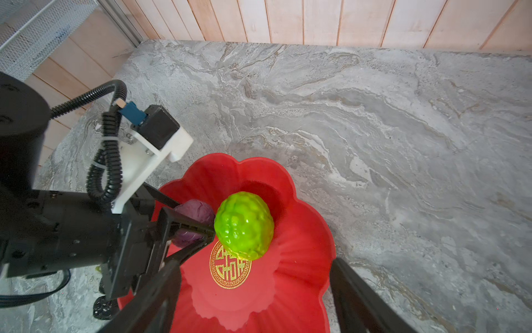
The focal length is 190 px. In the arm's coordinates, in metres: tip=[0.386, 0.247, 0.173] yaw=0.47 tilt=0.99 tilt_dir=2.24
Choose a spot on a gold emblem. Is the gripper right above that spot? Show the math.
Gold emblem: at (230, 268)
Where the gripper would land: (287, 269)
Offset right in the picture ≈ -0.076 m
Offset up in the picture ≈ 0.002 m
Picture right, in the arm's axes = (cos(yaw), sin(yaw)) = (cos(0.47), sin(0.47)) = (0.892, 0.453)
Picture up, in the arm's axes = (-sin(yaw), cos(yaw)) = (-0.453, 0.892)
Move = offset right · picture right + offset up · picture up = -0.076 · (0.892, 0.453) + 0.002 · (-0.453, 0.892) = (-0.069, -0.033) m
Target = tip + move = (0.386, 0.247) + (-0.069, -0.033) = (0.317, 0.214) m
Distance to move = √((-0.069)² + (-0.033)²) = 0.076 m
Lined up (within 0.02 m)? 0.076 ≥ 0.02, so no
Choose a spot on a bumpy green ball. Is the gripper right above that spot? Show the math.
Bumpy green ball: at (244, 220)
Where the gripper would land: (287, 269)
Offset right in the picture ≈ -0.032 m
Offset up in the picture ≈ 0.043 m
Picture right, in the arm's axes = (cos(yaw), sin(yaw)) = (cos(0.47), sin(0.47)) = (0.892, 0.453)
Picture up, in the arm's axes = (-sin(yaw), cos(yaw)) = (-0.453, 0.892)
Move = offset right · picture right + offset up · picture up = -0.032 · (0.892, 0.453) + 0.043 · (-0.453, 0.892) = (-0.048, 0.024) m
Target = tip + move = (0.386, 0.247) + (-0.048, 0.024) = (0.338, 0.271) m
Distance to move = √((-0.048)² + 0.024²) = 0.054 m
Lined up (within 0.02 m)? 0.054 ≥ 0.02, so no
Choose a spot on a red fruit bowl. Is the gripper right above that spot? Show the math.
Red fruit bowl: at (263, 295)
Where the gripper would land: (287, 269)
Offset right in the picture ≈ -0.033 m
Offset up in the picture ≈ -0.025 m
Picture right, in the arm's axes = (cos(yaw), sin(yaw)) = (cos(0.47), sin(0.47)) = (0.892, 0.453)
Picture up, in the arm's axes = (-sin(yaw), cos(yaw)) = (-0.453, 0.892)
Move = offset right · picture right + offset up · picture up = -0.033 · (0.892, 0.453) + (-0.025) · (-0.453, 0.892) = (-0.018, -0.037) m
Target = tip + move = (0.386, 0.247) + (-0.018, -0.037) = (0.368, 0.210) m
Distance to move = √((-0.018)² + (-0.037)²) = 0.041 m
Lined up (within 0.02 m)? 0.041 ≥ 0.02, so no
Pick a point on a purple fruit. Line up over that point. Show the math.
Purple fruit: at (194, 209)
Where the gripper would land: (287, 269)
Offset right in the picture ≈ -0.106 m
Offset up in the picture ≈ 0.064 m
Picture right, in the arm's axes = (cos(yaw), sin(yaw)) = (cos(0.47), sin(0.47)) = (0.892, 0.453)
Picture up, in the arm's axes = (-sin(yaw), cos(yaw)) = (-0.453, 0.892)
Move = offset right · picture right + offset up · picture up = -0.106 · (0.892, 0.453) + 0.064 · (-0.453, 0.892) = (-0.124, 0.009) m
Target = tip + move = (0.386, 0.247) + (-0.124, 0.009) = (0.262, 0.256) m
Distance to move = √((-0.124)² + 0.009²) = 0.124 m
Lined up before the move (within 0.02 m)? 0.124 ≥ 0.02, so no
